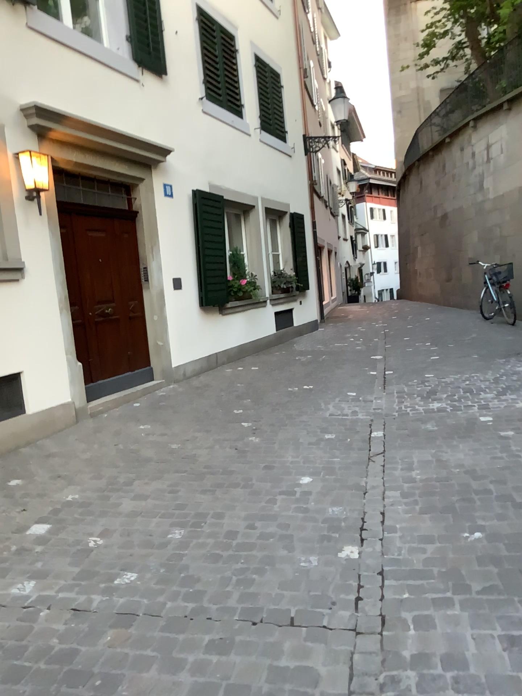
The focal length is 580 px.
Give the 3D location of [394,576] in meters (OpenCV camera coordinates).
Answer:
(0.57, 1.00, 2.44)

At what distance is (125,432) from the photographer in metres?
4.83

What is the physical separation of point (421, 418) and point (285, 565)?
7.92 ft

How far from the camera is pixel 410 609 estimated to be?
220 cm

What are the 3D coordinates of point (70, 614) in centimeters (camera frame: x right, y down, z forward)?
(-76, 110, 231)

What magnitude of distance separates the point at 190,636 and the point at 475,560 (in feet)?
4.09

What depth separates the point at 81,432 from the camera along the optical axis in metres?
4.91

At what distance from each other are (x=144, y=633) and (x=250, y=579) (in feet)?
1.70

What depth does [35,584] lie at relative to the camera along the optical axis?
256 cm

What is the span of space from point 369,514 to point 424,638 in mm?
1050

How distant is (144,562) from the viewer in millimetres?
2689

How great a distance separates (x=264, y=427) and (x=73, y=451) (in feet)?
4.97

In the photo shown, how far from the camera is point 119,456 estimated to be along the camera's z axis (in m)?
4.21

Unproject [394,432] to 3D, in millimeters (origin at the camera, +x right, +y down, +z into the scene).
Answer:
(1027, 702, 4410)

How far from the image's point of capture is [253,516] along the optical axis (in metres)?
3.13

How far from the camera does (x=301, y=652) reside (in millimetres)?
2016

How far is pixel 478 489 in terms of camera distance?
3191 millimetres
